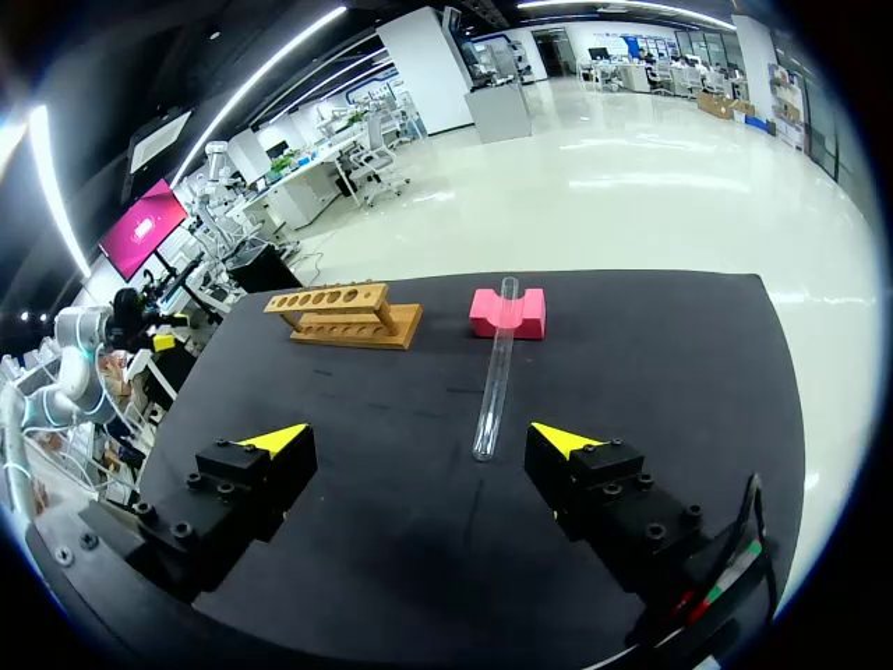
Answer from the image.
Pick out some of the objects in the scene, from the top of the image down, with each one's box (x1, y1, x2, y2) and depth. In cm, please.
1. white office chair: [350, 113, 410, 207]; 277.3 cm
2. white desk: [227, 133, 361, 225]; 325.3 cm
3. clear glass test tube: [473, 276, 519, 462]; 26.4 cm
4. wooden test tube rack: [264, 283, 423, 350]; 43.4 cm
5. pink block: [470, 289, 546, 339]; 29.3 cm

